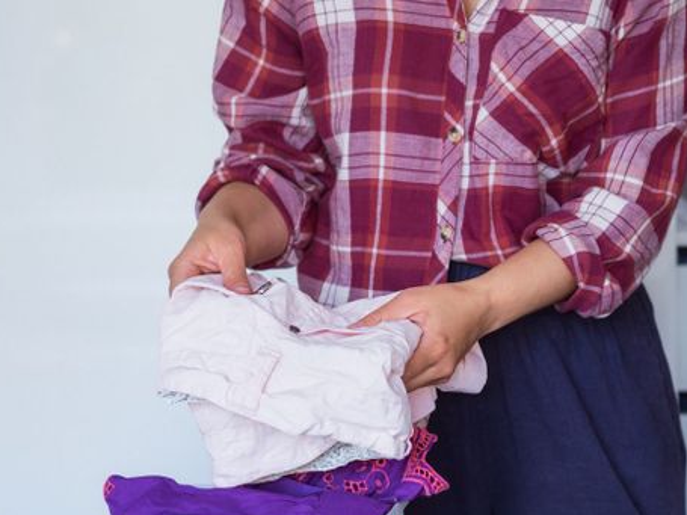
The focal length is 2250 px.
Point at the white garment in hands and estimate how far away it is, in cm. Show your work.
Location: (292, 378)
Edge pixels: (162, 354), (479, 390)
Size in pixels = √((479 - 162)² + (390 - 354)²) = 319 px
Real size ≈ 28.6 cm
Distance = focal length × real size / size in pixels = 2250 × 28.6 / 319 = 201.7 cm
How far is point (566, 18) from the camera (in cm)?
245.8
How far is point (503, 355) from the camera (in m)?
2.511
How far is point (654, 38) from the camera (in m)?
2.501
